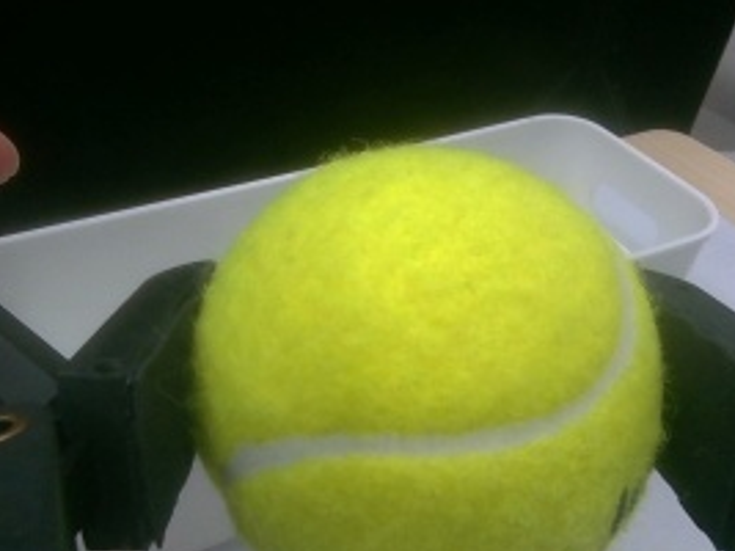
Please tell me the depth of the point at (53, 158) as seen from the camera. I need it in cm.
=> The depth of the point at (53, 158) is 100.1 centimetres.
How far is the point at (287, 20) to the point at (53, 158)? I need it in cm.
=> The straight-line distance between the point at (287, 20) and the point at (53, 158) is 46.5 centimetres.
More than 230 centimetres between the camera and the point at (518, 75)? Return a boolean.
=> false
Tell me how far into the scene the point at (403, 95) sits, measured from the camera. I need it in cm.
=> The point at (403, 95) sits 121.5 centimetres from the camera.
